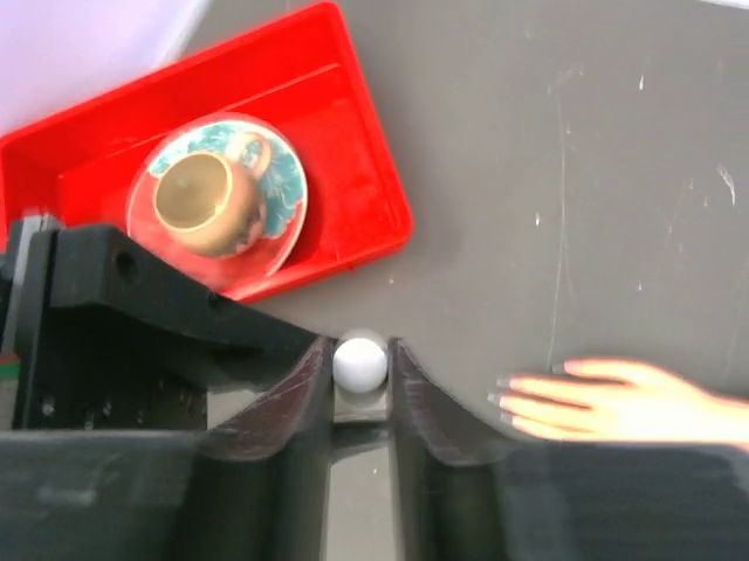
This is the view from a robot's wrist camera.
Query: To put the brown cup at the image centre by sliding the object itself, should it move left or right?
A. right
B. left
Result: A. right
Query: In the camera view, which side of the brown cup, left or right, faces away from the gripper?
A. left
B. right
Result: A. left
